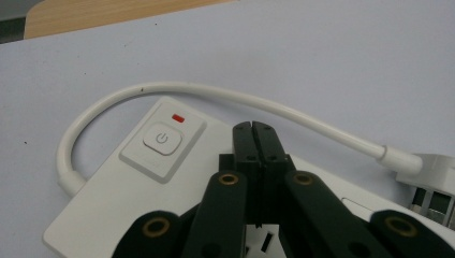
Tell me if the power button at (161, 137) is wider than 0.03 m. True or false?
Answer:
false
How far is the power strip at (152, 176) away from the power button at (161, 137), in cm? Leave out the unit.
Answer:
2.0
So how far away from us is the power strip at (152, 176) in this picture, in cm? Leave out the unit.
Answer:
10.8
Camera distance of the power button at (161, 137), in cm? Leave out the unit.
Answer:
11.6
